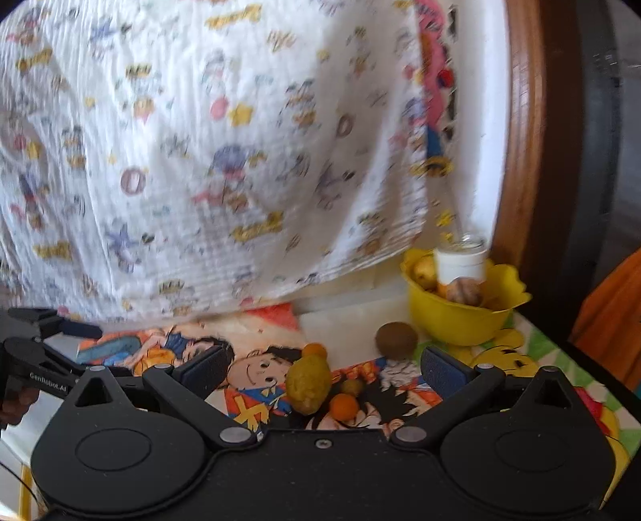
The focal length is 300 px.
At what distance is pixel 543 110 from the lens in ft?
1.130

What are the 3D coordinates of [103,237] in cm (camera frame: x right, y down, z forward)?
(-28.3, -5.0, 30.8)

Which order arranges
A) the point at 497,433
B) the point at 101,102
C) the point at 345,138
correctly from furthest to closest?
1. the point at 345,138
2. the point at 101,102
3. the point at 497,433

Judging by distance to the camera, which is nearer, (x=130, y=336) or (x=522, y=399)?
(x=522, y=399)

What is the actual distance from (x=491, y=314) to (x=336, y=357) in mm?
226

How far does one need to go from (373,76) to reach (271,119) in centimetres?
17.8

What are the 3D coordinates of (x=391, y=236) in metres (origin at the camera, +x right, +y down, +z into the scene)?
(0.110, -0.063, 0.478)

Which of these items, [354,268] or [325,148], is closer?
[325,148]

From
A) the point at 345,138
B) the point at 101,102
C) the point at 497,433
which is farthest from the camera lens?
the point at 345,138

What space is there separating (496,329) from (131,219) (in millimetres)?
529

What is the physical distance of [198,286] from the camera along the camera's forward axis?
1.255 ft

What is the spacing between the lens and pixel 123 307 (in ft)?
1.159

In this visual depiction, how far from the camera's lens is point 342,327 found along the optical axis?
0.481m

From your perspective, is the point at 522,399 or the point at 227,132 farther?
the point at 227,132

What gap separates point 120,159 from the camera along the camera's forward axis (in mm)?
280

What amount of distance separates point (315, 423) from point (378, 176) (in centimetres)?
34.4

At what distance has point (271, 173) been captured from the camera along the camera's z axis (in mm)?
348

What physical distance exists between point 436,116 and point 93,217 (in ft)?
1.786

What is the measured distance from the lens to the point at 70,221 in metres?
0.284

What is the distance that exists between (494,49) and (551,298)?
1.914 ft

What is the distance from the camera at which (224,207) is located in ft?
1.138

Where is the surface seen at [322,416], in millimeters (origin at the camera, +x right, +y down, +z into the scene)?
(-1, 163, 321)

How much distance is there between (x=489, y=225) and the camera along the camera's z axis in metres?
0.516
